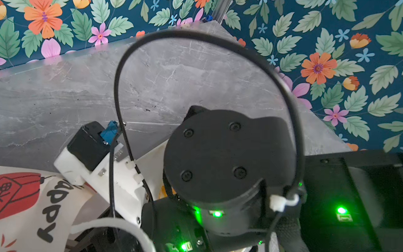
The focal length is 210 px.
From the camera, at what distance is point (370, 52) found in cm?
63.7

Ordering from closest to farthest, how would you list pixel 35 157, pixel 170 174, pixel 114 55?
pixel 170 174 → pixel 35 157 → pixel 114 55

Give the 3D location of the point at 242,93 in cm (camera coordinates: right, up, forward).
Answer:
(10.4, 8.1, 61.1)

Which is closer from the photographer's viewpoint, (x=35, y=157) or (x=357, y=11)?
(x=35, y=157)

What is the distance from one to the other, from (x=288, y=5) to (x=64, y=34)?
62.8 cm

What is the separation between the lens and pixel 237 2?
2.561 ft

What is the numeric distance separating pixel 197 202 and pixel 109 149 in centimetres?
10.0

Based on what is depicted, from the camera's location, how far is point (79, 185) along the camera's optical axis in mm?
160

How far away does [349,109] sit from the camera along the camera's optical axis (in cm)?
70.8

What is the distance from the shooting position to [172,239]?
15.4cm

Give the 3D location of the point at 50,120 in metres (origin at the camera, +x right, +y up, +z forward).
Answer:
(-0.275, 0.011, 0.333)

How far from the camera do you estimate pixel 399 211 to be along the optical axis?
13.8cm

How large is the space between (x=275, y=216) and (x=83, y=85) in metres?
0.425

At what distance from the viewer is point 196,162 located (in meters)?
0.111

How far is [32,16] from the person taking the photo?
350 mm

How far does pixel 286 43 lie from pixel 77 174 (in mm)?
739

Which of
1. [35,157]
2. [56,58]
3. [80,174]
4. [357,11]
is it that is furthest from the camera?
[357,11]

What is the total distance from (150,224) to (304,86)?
72.0 centimetres

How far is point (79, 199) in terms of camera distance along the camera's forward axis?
0.151 m

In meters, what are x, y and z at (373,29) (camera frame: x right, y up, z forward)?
(0.405, 0.214, 0.618)

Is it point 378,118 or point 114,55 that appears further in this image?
point 378,118

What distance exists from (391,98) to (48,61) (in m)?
0.843

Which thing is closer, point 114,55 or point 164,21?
point 114,55
